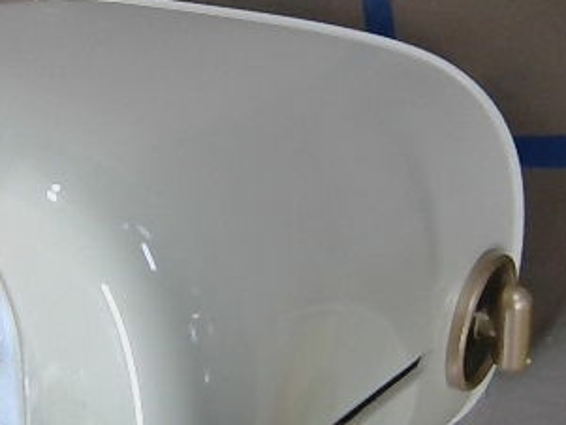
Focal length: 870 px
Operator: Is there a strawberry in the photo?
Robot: No, there is no strawberry in view.
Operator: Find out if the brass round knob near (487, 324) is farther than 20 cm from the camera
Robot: yes
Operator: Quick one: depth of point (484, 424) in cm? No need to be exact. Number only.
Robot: 32
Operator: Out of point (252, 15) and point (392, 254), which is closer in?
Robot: point (392, 254)
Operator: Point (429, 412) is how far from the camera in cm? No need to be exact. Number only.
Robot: 23
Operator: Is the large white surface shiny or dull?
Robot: It is shiny, with bright reflections on it.
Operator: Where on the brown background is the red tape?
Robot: The tape on the brown background is blue, not red, and it shows at the top and right of the photo.
